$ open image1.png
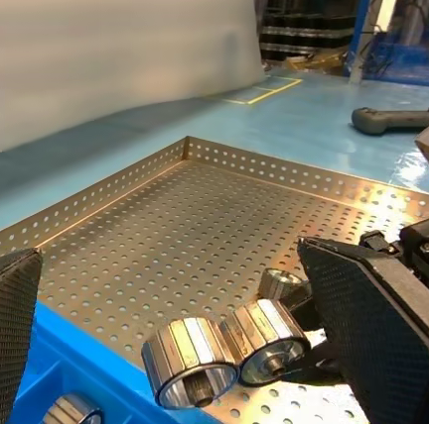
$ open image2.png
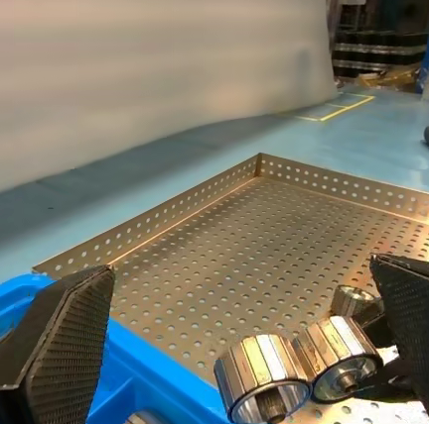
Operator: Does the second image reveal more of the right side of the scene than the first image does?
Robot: No.
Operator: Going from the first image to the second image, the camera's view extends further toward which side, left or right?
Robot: Left.
